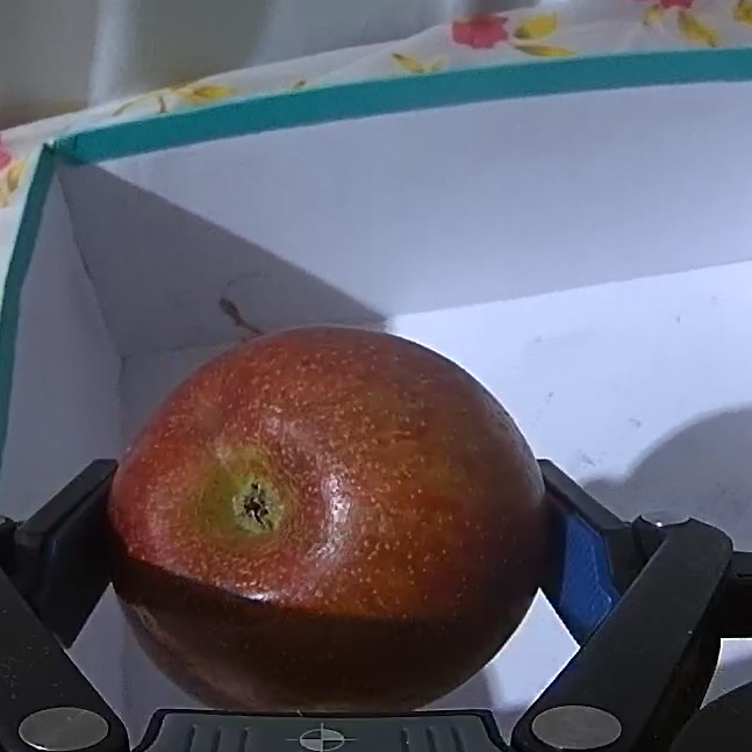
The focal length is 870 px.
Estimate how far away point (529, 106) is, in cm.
28.6
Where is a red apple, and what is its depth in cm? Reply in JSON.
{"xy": [331, 514], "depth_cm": 10.7}
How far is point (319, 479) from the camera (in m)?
0.109
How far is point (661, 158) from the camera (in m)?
0.305
